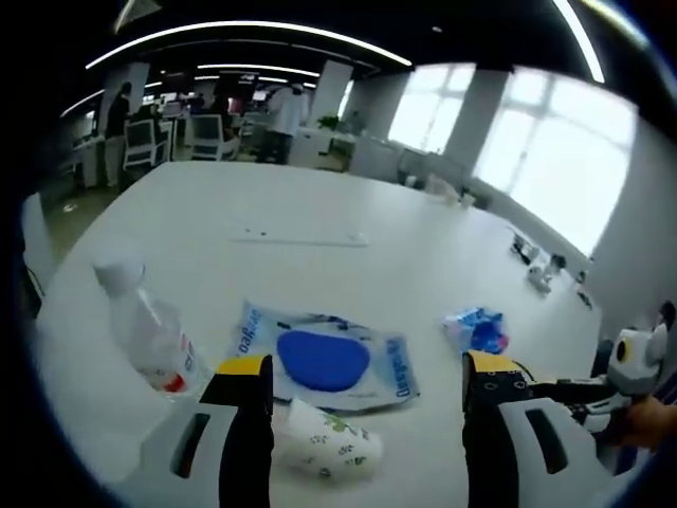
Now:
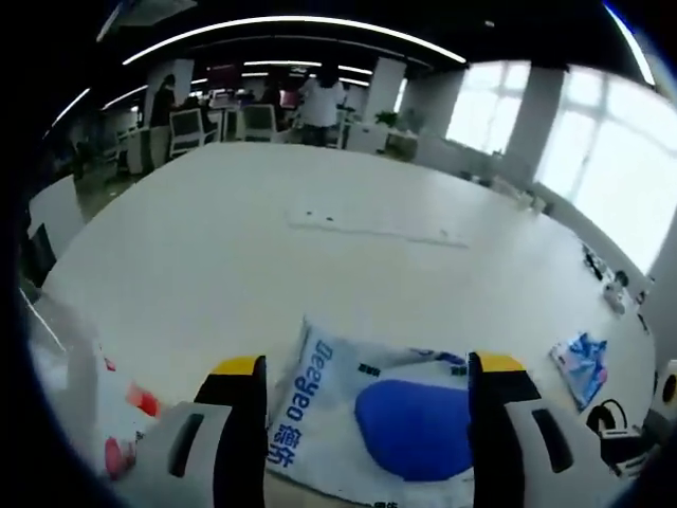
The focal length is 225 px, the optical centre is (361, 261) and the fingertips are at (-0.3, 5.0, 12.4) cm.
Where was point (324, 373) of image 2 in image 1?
[257, 327]
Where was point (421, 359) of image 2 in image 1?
[317, 320]
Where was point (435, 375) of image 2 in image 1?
[326, 329]
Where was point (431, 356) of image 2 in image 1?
[323, 318]
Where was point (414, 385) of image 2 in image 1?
[311, 334]
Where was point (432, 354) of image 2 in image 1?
[323, 316]
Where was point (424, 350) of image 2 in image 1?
[318, 314]
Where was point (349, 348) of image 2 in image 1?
[271, 313]
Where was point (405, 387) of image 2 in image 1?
[307, 335]
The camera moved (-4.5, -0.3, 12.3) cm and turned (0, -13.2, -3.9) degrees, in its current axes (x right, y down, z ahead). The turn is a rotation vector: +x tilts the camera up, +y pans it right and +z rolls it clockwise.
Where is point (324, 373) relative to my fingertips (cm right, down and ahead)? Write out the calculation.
Same point in image 1: (257, 327)
Lens distortion: significant, but it mostly cancels in the depth
Without the rotation = (257, 327) rotated by (0, 13.2, 3.9) degrees = (311, 317)
Disparity in y = 317 - 373 = -56 px
Pixels from centre = 317 - 261 = 56 px
Depth = (focal length * move down - pixels from centre * move ahead) / disparity = (225 * (-0.3) - 56 * 12.3) / (-56) = (-67.5 - 688.8) / (-56) = -756.3 / (-56) = 13.5 cm
Right of the camera: about -2.5 cm
Down from the camera: about 7.5 cm
From the fingertips = (right, down, depth) - fingertips = (-2.5, 7.5, 13.5) - (-0.3, 5.0, 12.4) = (-2.2, 2.5, 1.1) cm
If I closed now, would that point be between the fingertips? no
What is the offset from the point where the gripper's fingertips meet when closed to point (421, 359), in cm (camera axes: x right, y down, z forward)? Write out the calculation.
Same point in image 1: (317, 320)
Lens distortion: too large to triangulate
Depth by eye: about 16.5 cm
Right of the camera: about 4.9 cm
Down from the camera: about 7.9 cm
From the fingertips = (right, down, depth) - fingertips = (4.9, 7.9, 16.5) - (-0.3, 5.0, 12.4) = (5.2, 2.9, 4.1) cm
If I closed now, would that point be between the fingertips? no
